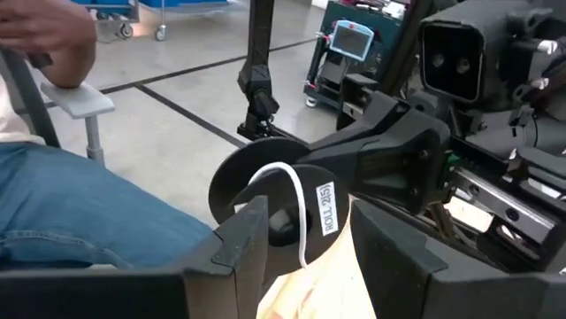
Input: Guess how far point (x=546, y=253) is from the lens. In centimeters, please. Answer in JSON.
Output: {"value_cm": 12.0}
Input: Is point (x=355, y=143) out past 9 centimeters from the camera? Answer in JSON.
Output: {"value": true}
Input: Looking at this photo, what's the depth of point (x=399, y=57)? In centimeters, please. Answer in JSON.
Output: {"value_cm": 44.5}
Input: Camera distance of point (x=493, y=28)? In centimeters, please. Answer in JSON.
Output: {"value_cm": 13.9}
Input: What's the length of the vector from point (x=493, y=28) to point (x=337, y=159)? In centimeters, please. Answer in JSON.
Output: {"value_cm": 9.9}
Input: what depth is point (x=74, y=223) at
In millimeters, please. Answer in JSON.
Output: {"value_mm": 542}
